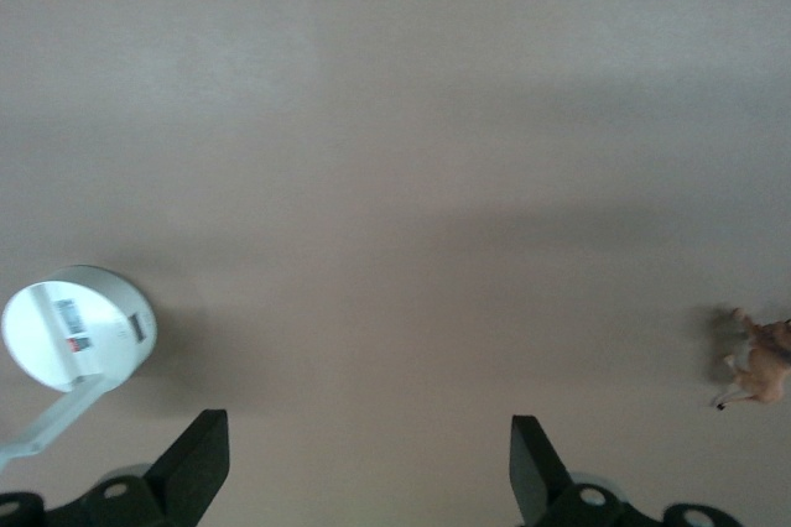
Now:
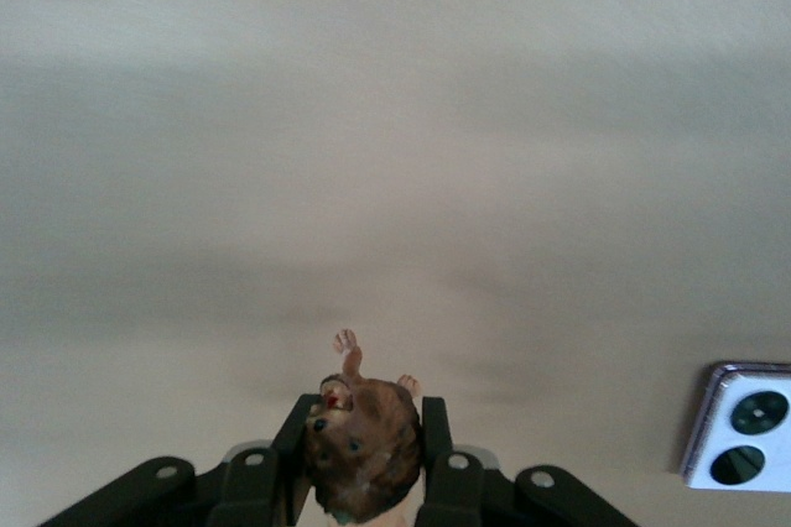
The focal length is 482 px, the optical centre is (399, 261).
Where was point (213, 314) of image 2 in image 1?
[515, 267]
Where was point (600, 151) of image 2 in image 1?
[756, 158]
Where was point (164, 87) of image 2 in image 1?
[515, 132]
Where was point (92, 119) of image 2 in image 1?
[469, 152]
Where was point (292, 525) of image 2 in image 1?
on the gripper
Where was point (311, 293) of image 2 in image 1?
[578, 251]
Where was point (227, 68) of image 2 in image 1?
[553, 121]
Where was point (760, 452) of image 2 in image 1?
out of view
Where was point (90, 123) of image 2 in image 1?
[468, 154]
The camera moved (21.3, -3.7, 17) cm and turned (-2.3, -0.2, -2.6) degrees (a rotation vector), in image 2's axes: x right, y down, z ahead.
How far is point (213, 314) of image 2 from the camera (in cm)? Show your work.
Match in image 1: (515, 267)
Lens distortion: small
With the camera's turn undone = (515, 267) rotated by (2.3, 0.2, 2.6) degrees = (517, 253)
Disparity in x = 517 - 213 = 304 px
Pixels from centre = 517 - 399 = 118 px
Depth = (focal length * move right - pixels from centre * move ahead) / disparity = (482 * 21.3 - 118 * 17) / 304 = (10266.6 - 2006) / 304 = 8260.6 / 304 = 27.2 cm
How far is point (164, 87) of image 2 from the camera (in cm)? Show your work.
Match in image 1: (515, 132)
Lens distortion: small
With the camera's turn undone = (515, 132) rotated by (2.3, 0.2, 2.6) degrees = (524, 116)
Disparity in x = 524 - 164 = 360 px
Pixels from centre = 524 - 399 = 125 px
Depth = (focal length * move right - pixels from centre * move ahead) / disparity = (482 * 21.3 - 125 * 17) / 360 = (10266.6 - 2125) / 360 = 8141.6 / 360 = 22.6 cm
